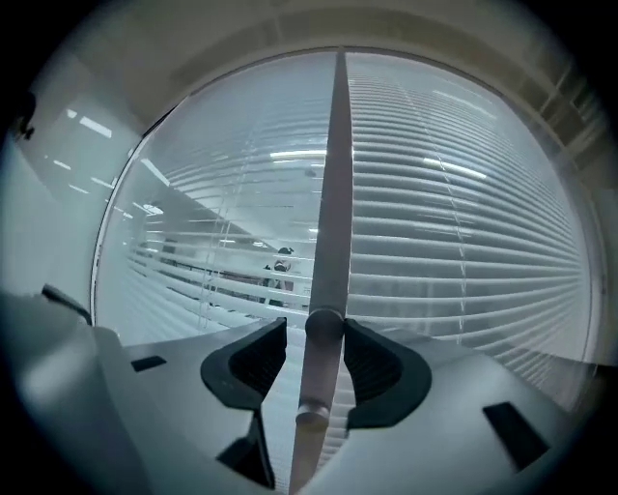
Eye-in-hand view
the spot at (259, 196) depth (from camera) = 189 mm
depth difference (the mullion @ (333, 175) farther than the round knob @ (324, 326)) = 30 mm
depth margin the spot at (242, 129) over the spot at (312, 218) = 71 mm
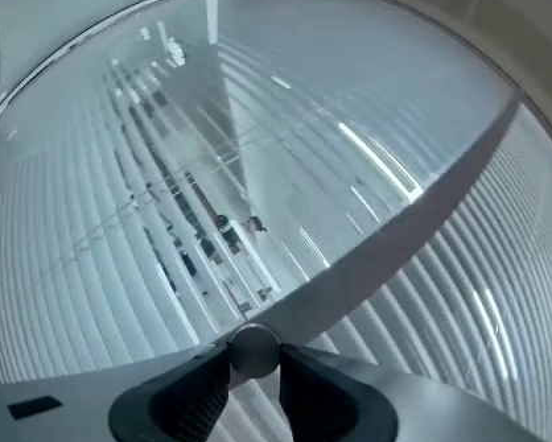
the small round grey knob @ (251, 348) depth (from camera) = 100 mm
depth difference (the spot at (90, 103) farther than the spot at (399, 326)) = 110 mm
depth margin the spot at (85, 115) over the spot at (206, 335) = 100 mm
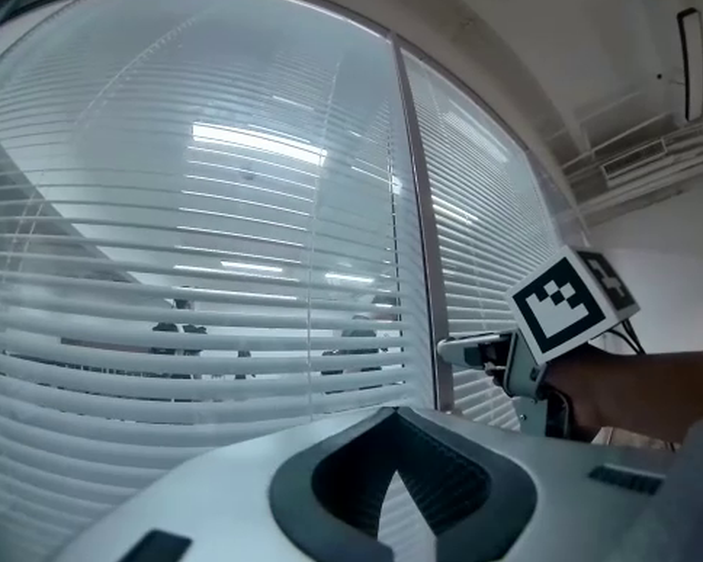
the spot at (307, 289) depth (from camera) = 238 mm
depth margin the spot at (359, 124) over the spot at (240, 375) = 162 mm
